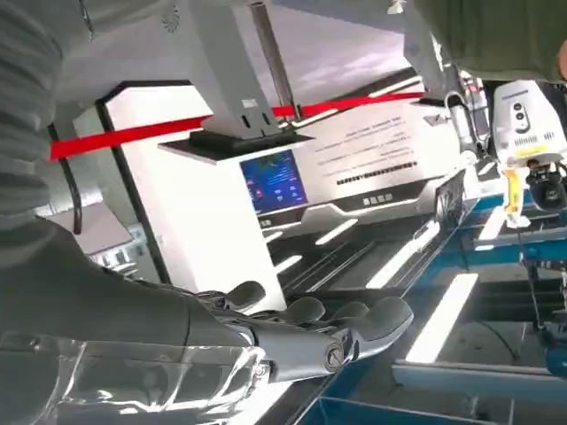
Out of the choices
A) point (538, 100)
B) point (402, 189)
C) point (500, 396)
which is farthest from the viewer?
point (402, 189)

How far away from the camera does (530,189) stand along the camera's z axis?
1686 mm

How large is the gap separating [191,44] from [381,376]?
2.37 m

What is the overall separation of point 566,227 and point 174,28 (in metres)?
3.84

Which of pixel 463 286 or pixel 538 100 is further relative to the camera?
pixel 463 286

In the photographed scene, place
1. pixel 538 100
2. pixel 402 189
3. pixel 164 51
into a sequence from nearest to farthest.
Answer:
pixel 538 100 → pixel 164 51 → pixel 402 189

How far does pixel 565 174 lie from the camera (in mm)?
1587

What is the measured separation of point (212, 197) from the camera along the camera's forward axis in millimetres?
3598

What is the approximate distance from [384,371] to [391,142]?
476.0 cm

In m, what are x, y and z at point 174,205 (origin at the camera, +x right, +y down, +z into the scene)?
(-0.928, -0.057, 3.372)

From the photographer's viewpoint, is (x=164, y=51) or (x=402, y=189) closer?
(x=164, y=51)

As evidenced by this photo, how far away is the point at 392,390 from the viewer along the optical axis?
96.42 inches

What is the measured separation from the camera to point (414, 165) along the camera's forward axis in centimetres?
648.9

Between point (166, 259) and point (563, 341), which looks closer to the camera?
point (563, 341)

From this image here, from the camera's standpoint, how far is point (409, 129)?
634.5 cm

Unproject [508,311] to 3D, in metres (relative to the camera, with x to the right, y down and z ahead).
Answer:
(1.863, 0.820, 3.028)

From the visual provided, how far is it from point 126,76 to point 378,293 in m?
2.98

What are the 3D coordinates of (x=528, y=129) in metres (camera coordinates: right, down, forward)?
(1.015, -0.344, 1.511)

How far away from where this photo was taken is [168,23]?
1.33 metres

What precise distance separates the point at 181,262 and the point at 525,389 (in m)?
2.73

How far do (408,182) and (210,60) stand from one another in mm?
5905

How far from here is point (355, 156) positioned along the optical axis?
7.09 metres

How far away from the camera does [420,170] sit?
645.3 centimetres
